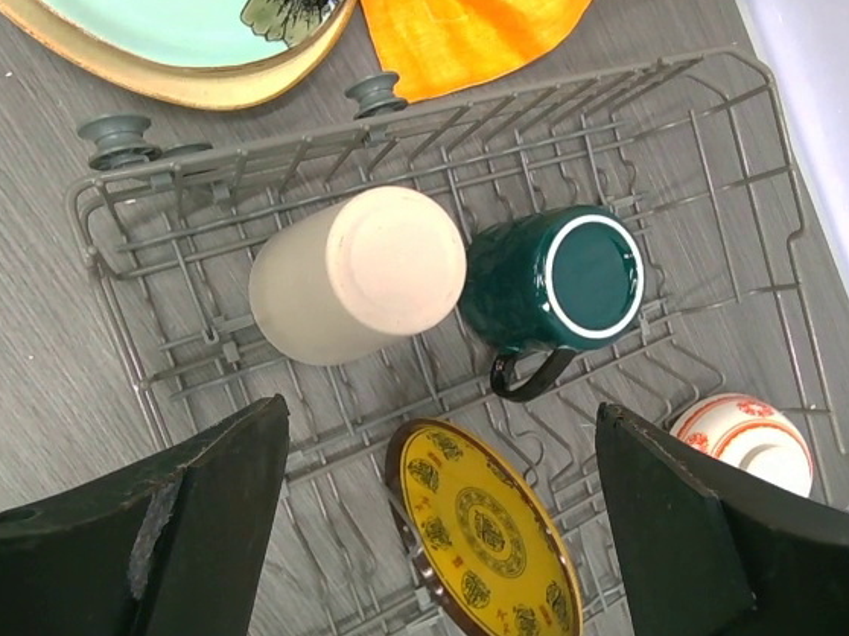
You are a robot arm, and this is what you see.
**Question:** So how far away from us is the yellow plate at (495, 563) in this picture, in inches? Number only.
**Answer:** 13.2

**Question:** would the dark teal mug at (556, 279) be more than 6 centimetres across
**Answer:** Yes

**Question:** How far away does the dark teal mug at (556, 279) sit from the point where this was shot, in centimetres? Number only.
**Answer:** 32.2

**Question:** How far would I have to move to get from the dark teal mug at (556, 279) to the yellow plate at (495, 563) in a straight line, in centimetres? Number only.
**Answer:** 16.2

